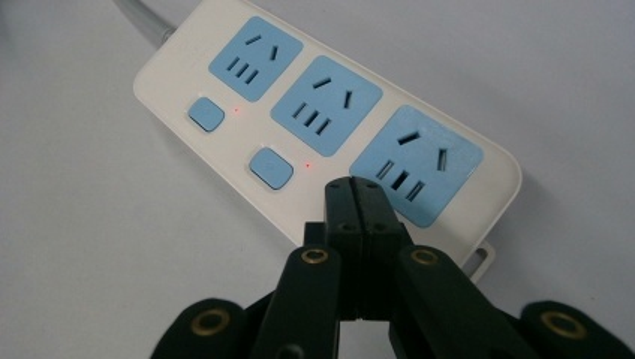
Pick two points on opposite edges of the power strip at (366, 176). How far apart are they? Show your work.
Actual size ≈ 17.3 cm
Edge pixels: (156, 54), (490, 248)
Size in pixels = √((490 - 156)² + (248 - 54)²) = 386 px
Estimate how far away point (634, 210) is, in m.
0.116
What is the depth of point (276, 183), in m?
0.124
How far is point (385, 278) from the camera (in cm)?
7.3
